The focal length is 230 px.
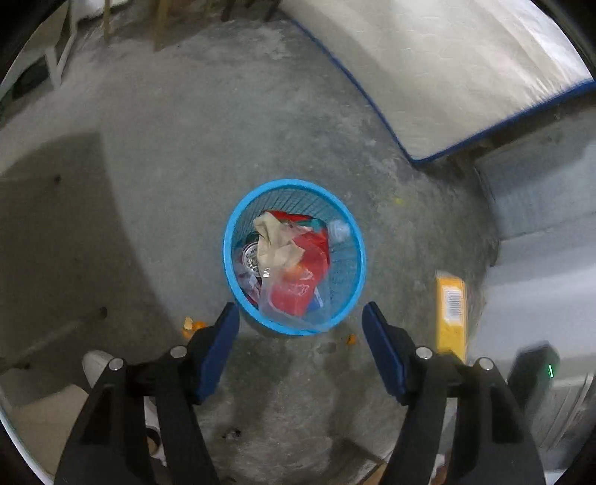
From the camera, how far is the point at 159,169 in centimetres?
47.2

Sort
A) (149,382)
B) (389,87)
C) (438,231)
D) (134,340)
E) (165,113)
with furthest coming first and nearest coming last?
(438,231) → (389,87) → (165,113) → (134,340) → (149,382)

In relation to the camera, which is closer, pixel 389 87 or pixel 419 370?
pixel 419 370

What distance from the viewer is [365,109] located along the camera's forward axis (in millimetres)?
853

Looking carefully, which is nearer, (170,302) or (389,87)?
(170,302)

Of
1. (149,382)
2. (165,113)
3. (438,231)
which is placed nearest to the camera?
(149,382)

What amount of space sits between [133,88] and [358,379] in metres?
1.160

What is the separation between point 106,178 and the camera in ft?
1.322

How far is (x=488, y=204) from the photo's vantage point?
146.9 cm

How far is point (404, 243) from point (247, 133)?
65.1cm

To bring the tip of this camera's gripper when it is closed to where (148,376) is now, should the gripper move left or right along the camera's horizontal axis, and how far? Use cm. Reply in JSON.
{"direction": "left", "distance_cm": 5.6}

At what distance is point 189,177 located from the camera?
502mm

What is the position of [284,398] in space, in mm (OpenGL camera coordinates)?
(-29, -382, -502)

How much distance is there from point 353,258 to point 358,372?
416 millimetres

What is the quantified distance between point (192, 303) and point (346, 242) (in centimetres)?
34.9

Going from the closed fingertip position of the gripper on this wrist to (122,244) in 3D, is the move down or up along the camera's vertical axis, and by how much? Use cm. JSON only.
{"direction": "up", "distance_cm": 4.6}

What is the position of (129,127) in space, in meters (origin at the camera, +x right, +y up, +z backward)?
(-0.458, 0.337, -0.440)

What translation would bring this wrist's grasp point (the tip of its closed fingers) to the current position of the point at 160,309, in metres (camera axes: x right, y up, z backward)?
(-0.293, -0.094, -0.293)

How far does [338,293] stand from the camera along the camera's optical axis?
0.409 metres

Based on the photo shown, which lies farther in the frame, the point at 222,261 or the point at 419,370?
the point at 222,261

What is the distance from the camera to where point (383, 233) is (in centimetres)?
73.7

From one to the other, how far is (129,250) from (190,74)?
1.958 ft

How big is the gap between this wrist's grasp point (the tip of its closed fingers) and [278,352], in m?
0.447

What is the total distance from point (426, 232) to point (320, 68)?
86.9 centimetres

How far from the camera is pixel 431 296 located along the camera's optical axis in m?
0.818

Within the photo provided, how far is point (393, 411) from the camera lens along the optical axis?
644mm

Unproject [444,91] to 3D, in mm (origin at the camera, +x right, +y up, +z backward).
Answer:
(583, 622, -594)
